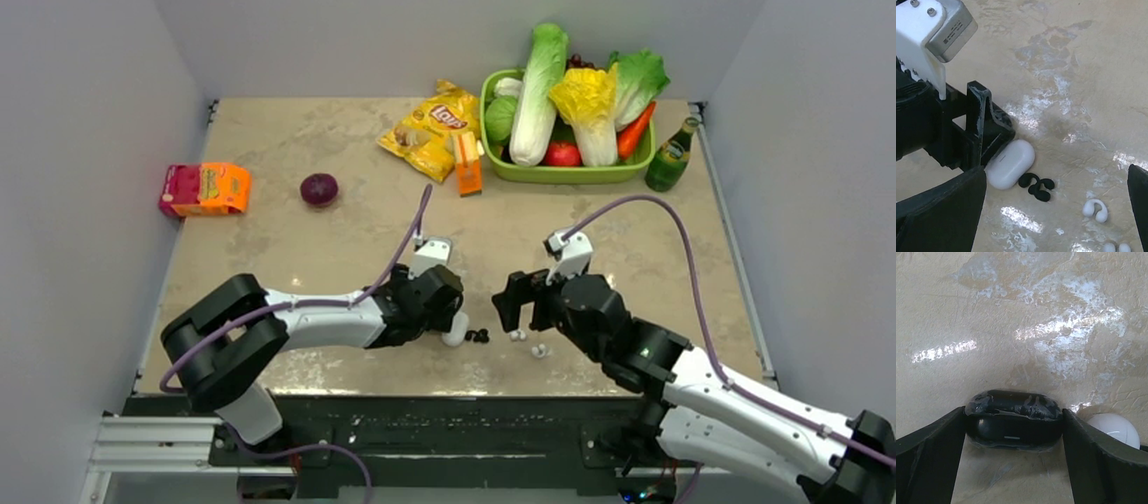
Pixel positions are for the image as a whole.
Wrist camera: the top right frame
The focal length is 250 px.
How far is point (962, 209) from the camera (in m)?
0.11
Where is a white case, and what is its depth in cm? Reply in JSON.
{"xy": [1010, 164], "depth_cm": 29.0}
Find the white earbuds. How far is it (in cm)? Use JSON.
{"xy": [1095, 209], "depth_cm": 27.3}
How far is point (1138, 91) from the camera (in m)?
0.30
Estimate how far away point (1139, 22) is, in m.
0.32
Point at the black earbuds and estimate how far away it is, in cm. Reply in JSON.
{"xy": [1036, 186], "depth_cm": 29.0}
